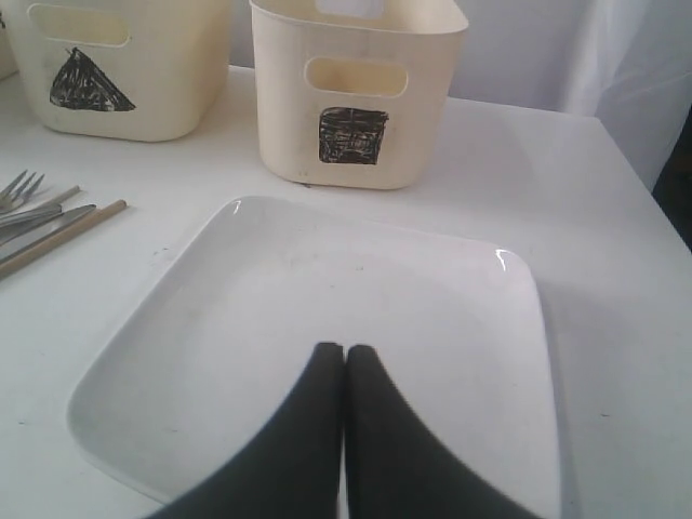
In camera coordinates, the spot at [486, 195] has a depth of 50.8 cm.
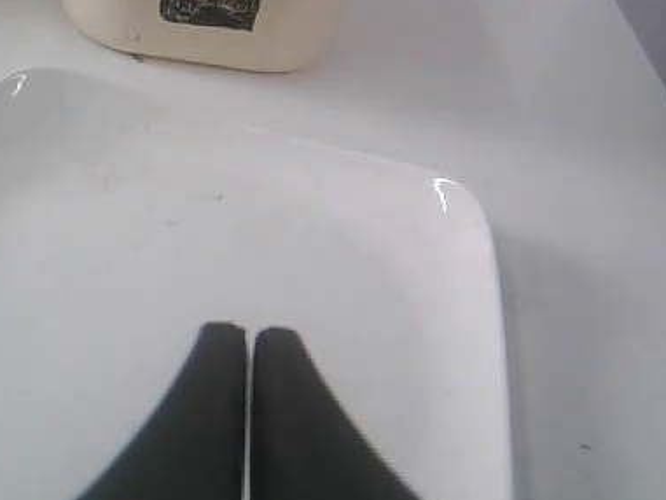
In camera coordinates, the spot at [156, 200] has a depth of 37.9 cm.
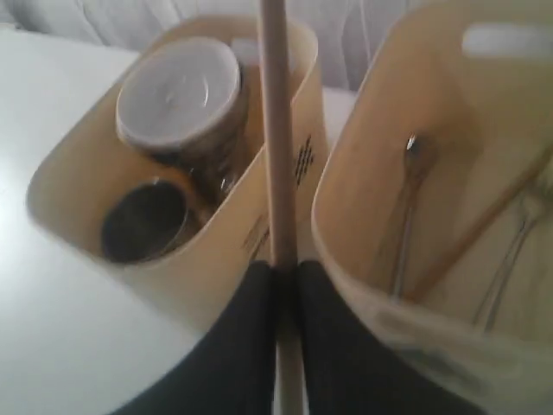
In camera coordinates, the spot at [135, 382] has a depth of 36.8 cm.
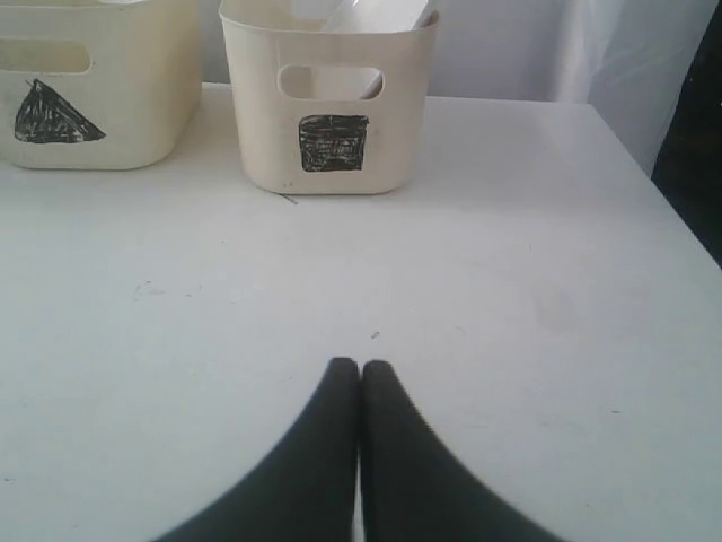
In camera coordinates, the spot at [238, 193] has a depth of 49.1 cm.
